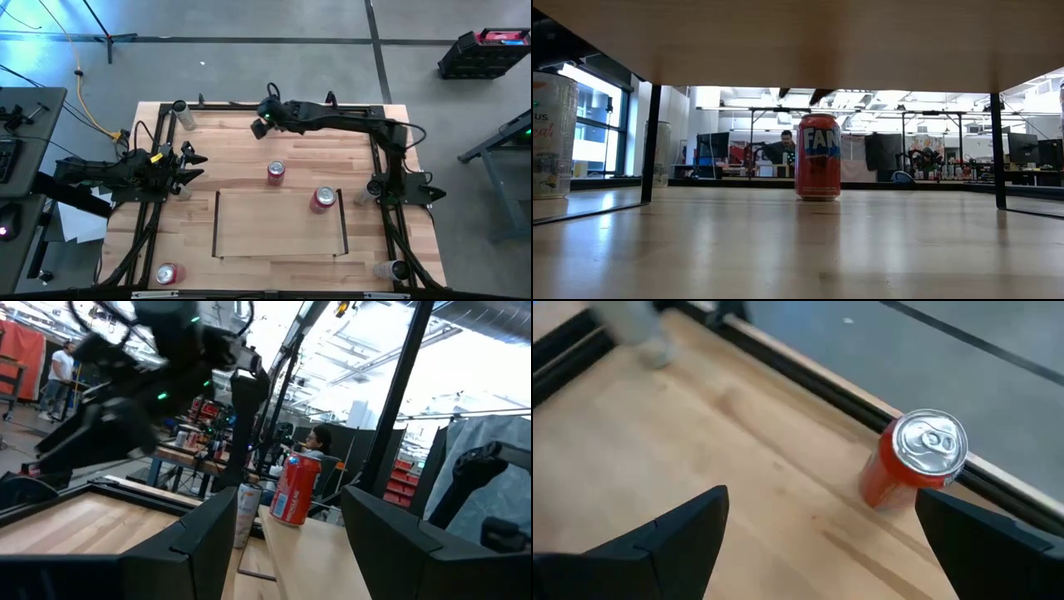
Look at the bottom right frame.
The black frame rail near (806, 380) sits 0.360 m from the camera.
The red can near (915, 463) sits 0.186 m from the camera.
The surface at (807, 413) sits 0.349 m from the camera.
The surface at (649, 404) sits 0.359 m from the camera.
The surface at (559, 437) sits 0.340 m from the camera.
